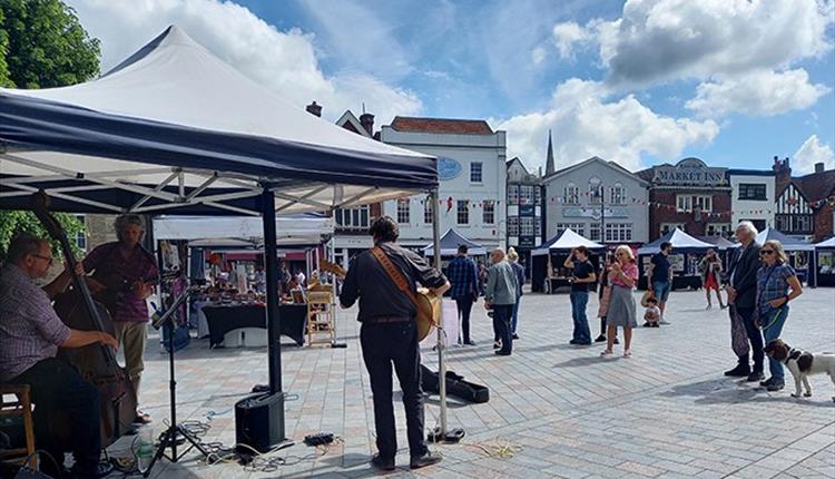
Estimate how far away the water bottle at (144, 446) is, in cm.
370.5
